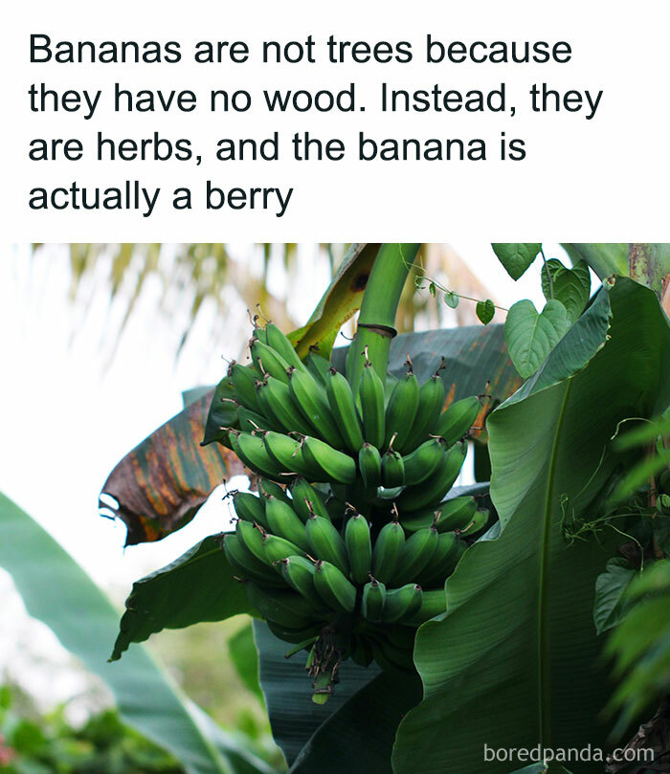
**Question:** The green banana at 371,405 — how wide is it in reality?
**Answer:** 3 cm

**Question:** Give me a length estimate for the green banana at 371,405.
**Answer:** 13 cm

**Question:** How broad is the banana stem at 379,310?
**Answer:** 5 cm

